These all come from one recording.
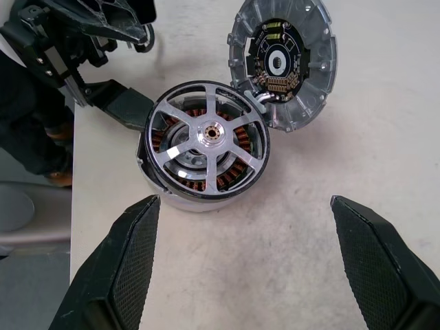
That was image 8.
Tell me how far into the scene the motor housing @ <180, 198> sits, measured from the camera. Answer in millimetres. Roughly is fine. 174 millimetres
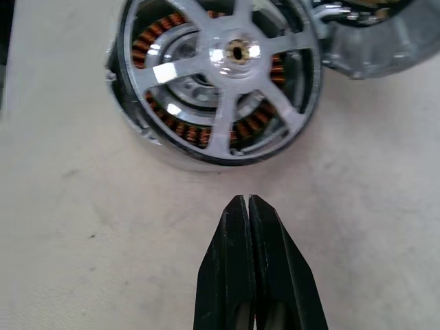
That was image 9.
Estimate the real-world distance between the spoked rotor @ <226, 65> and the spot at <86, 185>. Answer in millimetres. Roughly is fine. 84 millimetres
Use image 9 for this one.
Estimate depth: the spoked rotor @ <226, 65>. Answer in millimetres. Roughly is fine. 103 millimetres
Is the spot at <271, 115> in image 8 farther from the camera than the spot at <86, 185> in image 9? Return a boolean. true
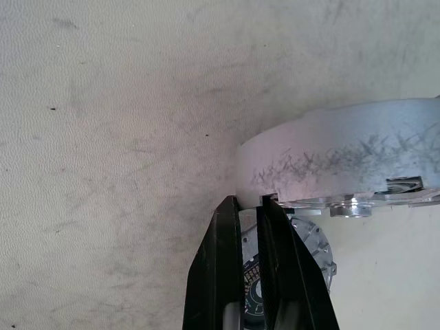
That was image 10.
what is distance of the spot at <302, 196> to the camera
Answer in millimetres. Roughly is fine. 70 millimetres
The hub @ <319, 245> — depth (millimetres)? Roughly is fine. 133 millimetres
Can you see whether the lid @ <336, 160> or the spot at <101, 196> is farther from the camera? the spot at <101, 196>
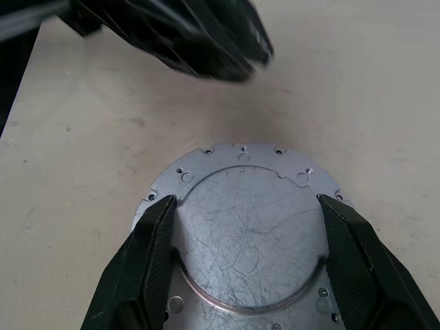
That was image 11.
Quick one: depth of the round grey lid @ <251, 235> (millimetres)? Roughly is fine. 94 millimetres
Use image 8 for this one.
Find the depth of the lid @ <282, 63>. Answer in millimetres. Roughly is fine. 160 millimetres
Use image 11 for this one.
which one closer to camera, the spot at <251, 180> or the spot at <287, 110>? the spot at <251, 180>
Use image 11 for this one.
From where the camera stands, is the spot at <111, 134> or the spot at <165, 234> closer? the spot at <165, 234>
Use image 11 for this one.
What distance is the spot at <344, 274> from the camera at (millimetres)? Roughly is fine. 79 millimetres
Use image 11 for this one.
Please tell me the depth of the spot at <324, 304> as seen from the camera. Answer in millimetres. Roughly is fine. 83 millimetres
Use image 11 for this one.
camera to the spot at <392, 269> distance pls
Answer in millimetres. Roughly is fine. 66 millimetres
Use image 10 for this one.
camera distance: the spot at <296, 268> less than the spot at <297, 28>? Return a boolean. true
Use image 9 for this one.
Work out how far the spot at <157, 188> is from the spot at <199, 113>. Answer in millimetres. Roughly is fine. 43 millimetres
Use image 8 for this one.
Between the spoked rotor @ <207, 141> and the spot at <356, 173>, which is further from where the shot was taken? the spot at <356, 173>
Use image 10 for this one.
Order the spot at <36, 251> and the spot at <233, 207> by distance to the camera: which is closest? the spot at <233, 207>
